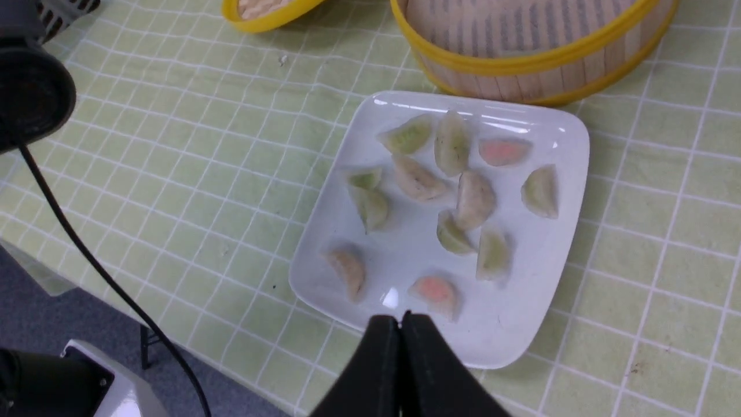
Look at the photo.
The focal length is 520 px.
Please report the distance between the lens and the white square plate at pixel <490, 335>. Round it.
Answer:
17 in
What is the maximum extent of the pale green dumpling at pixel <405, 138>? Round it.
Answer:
2 in
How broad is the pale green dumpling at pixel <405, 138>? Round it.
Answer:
1 in
